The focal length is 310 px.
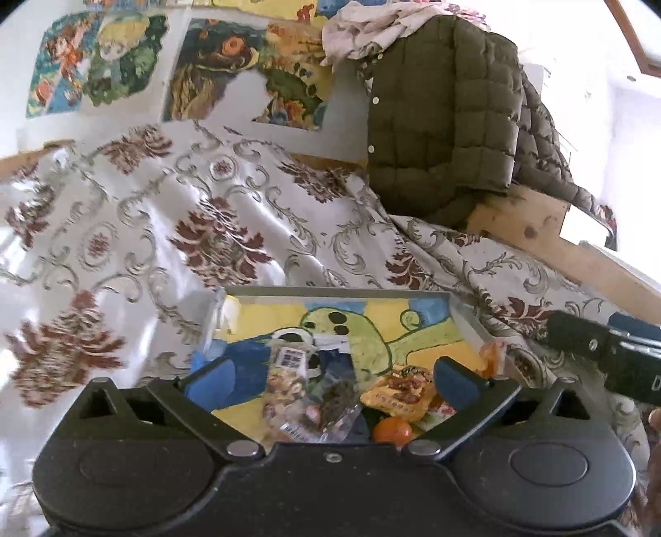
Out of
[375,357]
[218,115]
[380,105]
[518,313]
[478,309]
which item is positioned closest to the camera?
[375,357]

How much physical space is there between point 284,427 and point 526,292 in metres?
0.441

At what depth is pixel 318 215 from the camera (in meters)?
0.569

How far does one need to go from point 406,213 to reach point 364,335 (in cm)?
45.9

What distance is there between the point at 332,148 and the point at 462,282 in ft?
2.409

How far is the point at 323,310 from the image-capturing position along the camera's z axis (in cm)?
43.1

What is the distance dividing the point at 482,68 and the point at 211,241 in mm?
707

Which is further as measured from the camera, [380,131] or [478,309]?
[380,131]

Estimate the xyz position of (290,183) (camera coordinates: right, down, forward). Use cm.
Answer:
(-8.7, -20.2, 58.6)

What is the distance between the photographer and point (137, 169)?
45.8 centimetres

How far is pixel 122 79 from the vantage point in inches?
24.72

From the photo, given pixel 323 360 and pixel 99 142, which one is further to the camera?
pixel 99 142

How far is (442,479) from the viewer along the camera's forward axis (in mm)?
49

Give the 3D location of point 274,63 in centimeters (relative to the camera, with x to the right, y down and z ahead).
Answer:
(-19.6, -72.0, 80.1)

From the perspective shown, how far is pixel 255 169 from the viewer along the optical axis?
576mm

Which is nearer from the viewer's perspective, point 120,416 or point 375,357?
point 120,416

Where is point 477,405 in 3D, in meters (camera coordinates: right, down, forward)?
(0.041, 0.034, 0.077)

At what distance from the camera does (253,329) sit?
381 millimetres

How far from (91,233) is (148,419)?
1.403 feet

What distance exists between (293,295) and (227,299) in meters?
0.093

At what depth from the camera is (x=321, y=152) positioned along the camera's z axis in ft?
3.306

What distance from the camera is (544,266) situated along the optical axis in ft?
1.523

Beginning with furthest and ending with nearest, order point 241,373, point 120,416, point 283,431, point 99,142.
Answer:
1. point 99,142
2. point 241,373
3. point 283,431
4. point 120,416
